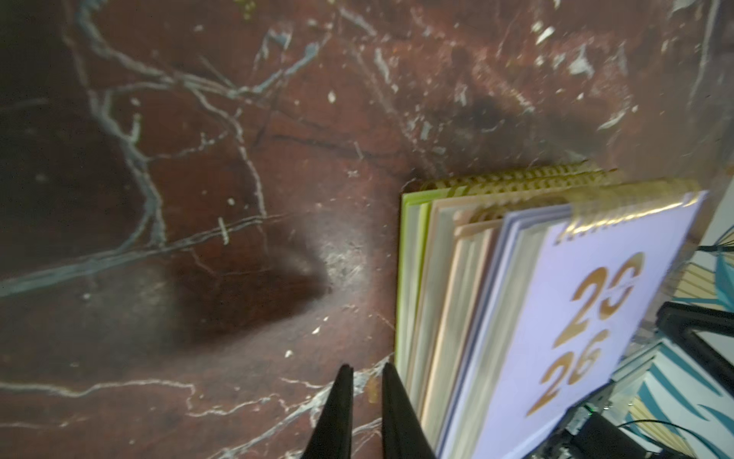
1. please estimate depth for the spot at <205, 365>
roughly 10.2 cm
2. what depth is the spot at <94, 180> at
roughly 7.1 cm
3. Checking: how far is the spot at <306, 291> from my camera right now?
roughly 11.2 cm
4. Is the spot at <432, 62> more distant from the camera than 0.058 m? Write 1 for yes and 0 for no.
1
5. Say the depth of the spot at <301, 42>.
roughly 8.3 cm
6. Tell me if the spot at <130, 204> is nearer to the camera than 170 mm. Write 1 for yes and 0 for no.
1
